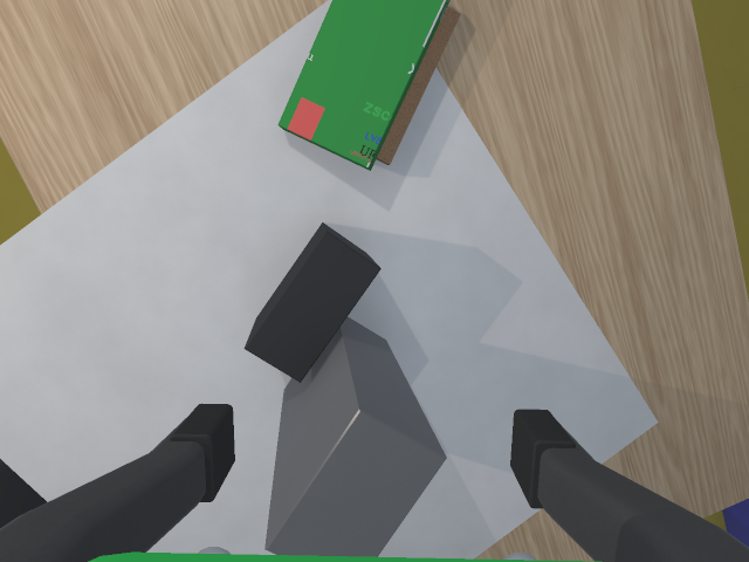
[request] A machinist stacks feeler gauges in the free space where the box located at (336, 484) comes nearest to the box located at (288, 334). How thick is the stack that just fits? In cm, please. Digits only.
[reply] 0.6
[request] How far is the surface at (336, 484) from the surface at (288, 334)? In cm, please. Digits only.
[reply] 11.3
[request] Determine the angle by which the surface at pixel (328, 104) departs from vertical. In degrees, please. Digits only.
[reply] 75
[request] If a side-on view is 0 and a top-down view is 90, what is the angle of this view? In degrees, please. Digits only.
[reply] 77
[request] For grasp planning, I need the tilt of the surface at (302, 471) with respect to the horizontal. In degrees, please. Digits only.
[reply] 90
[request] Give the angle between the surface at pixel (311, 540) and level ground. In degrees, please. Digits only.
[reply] 0
